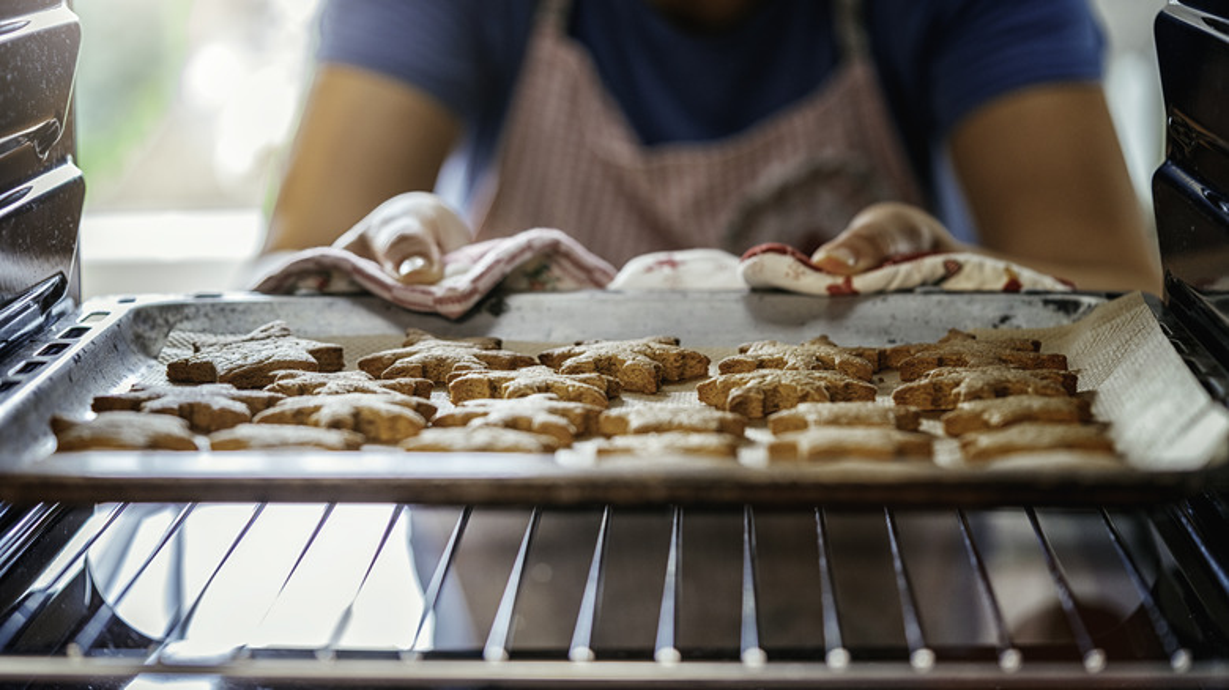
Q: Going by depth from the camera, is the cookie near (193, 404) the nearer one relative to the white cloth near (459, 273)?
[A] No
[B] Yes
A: [B] Yes
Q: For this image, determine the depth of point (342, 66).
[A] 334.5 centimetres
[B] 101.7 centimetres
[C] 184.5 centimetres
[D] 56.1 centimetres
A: [B] 101.7 centimetres
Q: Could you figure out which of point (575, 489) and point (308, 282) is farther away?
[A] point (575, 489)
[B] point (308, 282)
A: [B] point (308, 282)
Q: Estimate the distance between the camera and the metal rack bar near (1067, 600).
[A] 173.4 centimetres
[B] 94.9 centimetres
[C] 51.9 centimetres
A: [C] 51.9 centimetres
